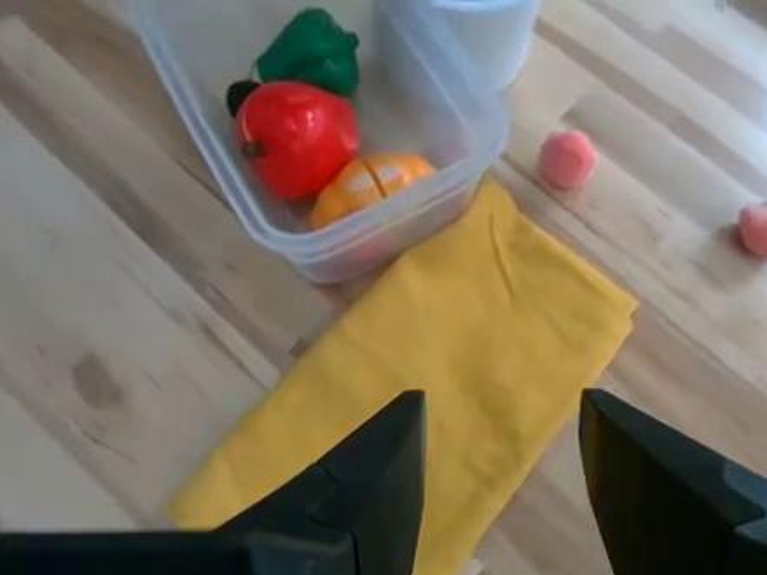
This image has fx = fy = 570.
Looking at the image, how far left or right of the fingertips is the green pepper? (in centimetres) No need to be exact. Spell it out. Left nine centimetres
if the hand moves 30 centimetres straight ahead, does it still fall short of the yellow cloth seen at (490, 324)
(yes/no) No
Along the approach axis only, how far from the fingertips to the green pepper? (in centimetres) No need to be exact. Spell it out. Twenty-four centimetres
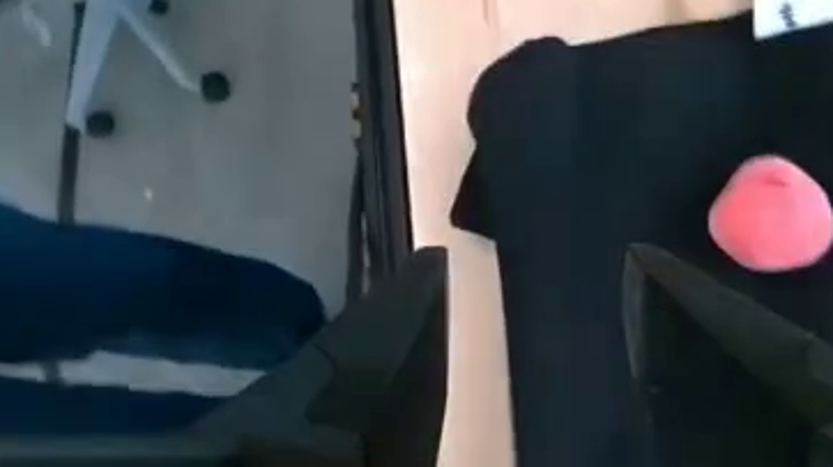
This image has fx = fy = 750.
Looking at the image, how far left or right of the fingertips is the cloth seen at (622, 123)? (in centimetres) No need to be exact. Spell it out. Right four centimetres
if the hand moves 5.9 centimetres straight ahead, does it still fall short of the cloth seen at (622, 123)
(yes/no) Yes
